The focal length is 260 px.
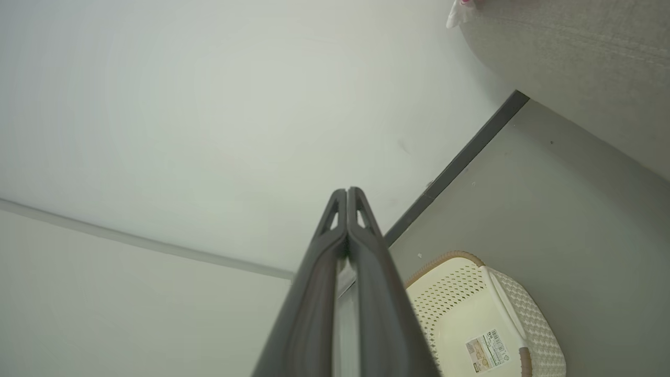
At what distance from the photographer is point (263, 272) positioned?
0.874 m

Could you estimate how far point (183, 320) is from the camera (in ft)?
2.216

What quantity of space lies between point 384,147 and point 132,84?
544 millimetres

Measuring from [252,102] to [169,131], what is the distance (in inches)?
7.89

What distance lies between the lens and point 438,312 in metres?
0.572

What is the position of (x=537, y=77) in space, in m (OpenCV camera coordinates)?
(0.229, -0.123, 0.285)

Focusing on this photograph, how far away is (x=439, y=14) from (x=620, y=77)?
36.0cm

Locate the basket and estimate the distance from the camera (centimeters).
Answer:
[517, 309], 34.6 centimeters

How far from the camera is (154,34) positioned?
44.5cm

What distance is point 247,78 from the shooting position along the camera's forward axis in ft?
1.659

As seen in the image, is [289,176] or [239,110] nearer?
[239,110]

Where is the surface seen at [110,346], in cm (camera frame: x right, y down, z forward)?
(-51.7, 37.1, 56.7)

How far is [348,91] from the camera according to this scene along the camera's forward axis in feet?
1.751

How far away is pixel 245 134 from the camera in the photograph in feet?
1.914

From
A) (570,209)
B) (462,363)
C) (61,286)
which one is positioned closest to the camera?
(570,209)

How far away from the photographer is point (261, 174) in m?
0.654

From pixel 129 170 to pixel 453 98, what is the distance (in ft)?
2.536

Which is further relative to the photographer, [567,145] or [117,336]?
[117,336]
